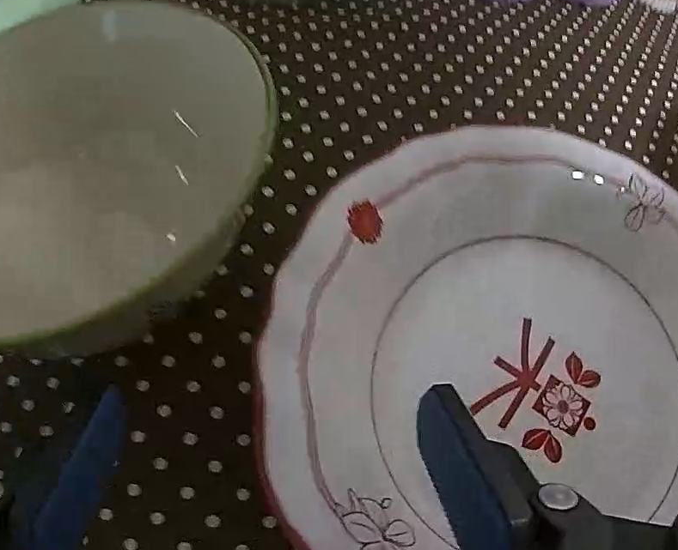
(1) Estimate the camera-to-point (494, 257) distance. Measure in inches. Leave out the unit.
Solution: 7.1
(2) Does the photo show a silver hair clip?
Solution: nope
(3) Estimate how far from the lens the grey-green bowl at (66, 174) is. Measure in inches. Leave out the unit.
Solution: 6.2
